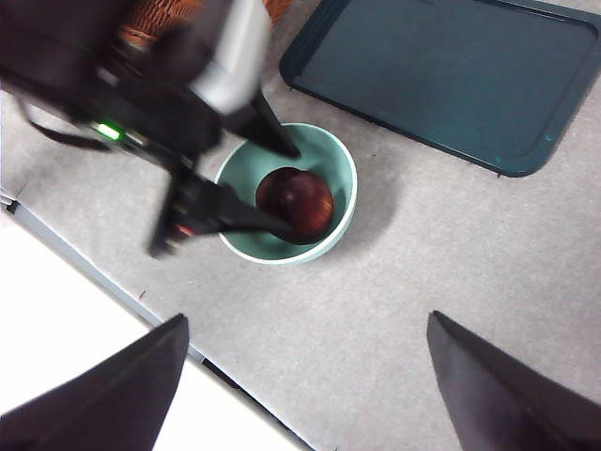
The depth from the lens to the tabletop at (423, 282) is 33 centimetres.
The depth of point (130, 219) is 43 centimetres.
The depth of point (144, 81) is 21 centimetres.
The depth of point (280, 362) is 34 centimetres.
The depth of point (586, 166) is 33 centimetres.
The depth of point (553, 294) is 30 centimetres.
